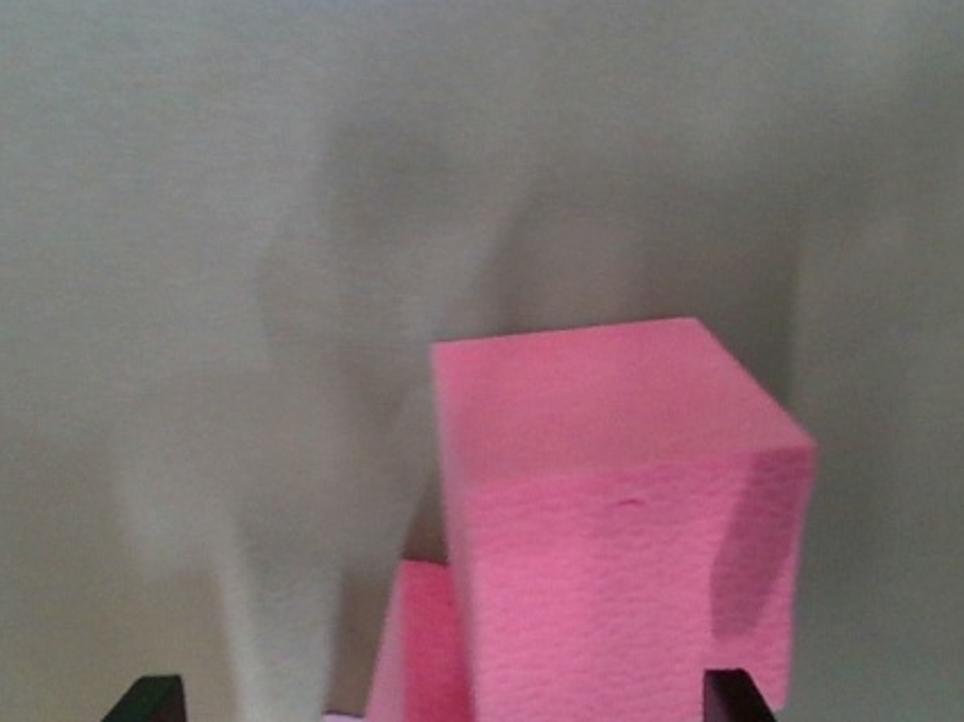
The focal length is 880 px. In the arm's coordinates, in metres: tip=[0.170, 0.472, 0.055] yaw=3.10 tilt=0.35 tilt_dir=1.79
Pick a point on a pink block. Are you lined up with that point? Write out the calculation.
Pink block: pixel (627, 483)
Spot straight below the gripper: (441, 585)
Offset right in the picture ≈ 0.031 m
Offset up in the picture ≈ 0.046 m
Picture right, in the arm's axes = (cos(yaw), sin(yaw)) = (cos(3.10), sin(3.10)) = (-0.999, 0.042)
Picture up, in the arm's axes = (-sin(yaw), cos(yaw)) = (-0.042, -0.999)
Move = offset right × picture right + offset up × picture up = 0.031 × (-0.999, 0.042) + 0.046 × (-0.042, -0.999) = (-0.033, -0.045) m
New position = tip + move = (0.170, 0.472) + (-0.033, -0.045) = (0.137, 0.427) m
Distance to move = √((-0.033)² + (-0.045)²) = 0.056 m
Lined up (within 0.02 m)? 0.056 ≥ 0.02, so no
